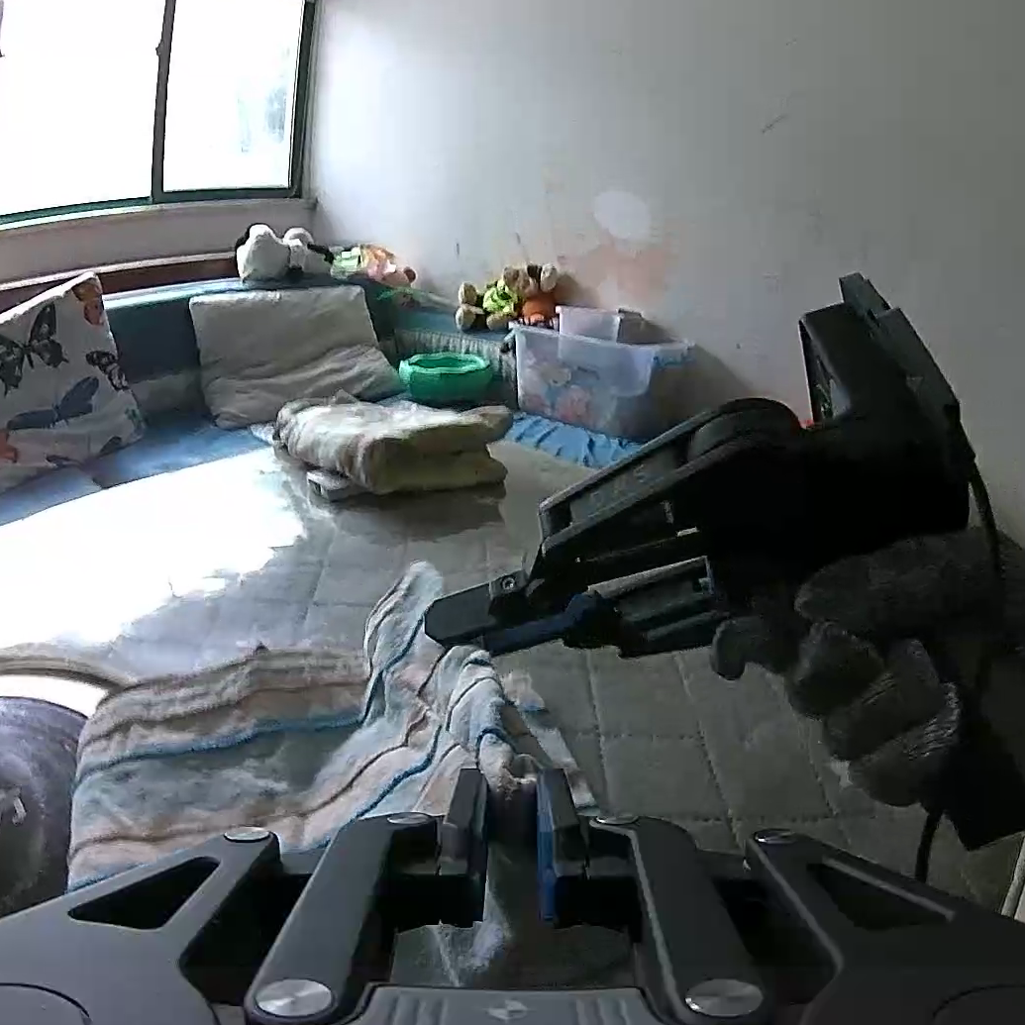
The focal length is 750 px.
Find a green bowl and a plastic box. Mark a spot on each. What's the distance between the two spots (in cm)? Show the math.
Green bowl: at (446, 373), depth ≈ 201.2 cm
Plastic box: at (594, 378), depth ≈ 185.5 cm
Offset across the image ≈ 40.5 cm
Depth offset = 201.2 - 185.5 = 15.7 cm
Straight-line distance = √(offset across the image² + depth offset²) = √(40.5² + 15.7²) = 43.4 cm
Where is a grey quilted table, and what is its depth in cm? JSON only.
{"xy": [703, 735], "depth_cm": 36.2}
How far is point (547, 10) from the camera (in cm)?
175.4
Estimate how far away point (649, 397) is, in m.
1.829
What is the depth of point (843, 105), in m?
1.380
